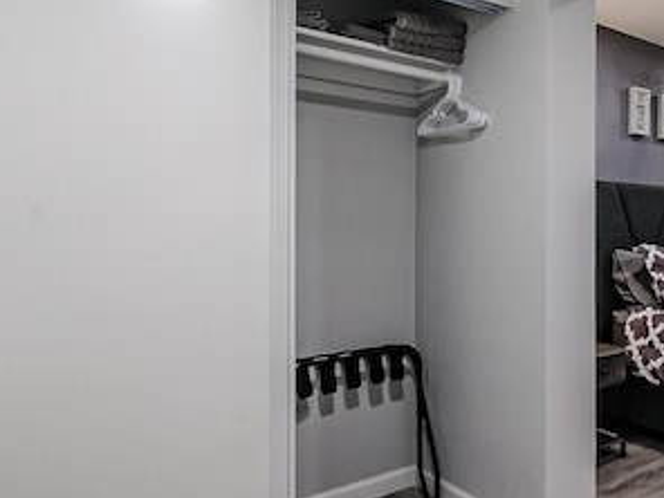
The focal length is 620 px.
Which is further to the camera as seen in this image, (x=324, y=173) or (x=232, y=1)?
(x=324, y=173)

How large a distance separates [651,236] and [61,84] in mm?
3211

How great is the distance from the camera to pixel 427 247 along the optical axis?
9.00 feet

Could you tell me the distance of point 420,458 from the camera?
2.73 m

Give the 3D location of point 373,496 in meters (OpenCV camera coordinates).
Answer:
(0.21, 1.10, 2.83)

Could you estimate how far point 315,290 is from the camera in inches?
105

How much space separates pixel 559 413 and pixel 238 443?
112 centimetres

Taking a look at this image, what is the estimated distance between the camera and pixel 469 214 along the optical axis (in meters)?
2.47

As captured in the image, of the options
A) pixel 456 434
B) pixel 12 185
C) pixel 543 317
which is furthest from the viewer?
pixel 456 434

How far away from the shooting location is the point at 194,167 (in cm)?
180

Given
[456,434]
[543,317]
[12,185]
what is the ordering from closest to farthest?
[12,185], [543,317], [456,434]

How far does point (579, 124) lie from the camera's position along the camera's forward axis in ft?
7.02

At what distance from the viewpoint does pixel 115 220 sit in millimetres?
1726

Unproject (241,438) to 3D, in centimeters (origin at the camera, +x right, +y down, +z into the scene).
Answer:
(-24, 54, 188)

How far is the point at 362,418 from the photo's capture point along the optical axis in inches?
110

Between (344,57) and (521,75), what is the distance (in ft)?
2.13

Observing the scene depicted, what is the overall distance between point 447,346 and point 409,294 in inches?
12.5

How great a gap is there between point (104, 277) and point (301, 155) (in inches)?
42.4

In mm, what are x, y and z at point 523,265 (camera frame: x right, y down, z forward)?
(710, 63, 2183)

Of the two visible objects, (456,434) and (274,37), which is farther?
(456,434)

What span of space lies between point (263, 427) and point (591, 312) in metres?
1.24

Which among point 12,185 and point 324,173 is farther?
point 324,173

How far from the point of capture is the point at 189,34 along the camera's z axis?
1.78 metres
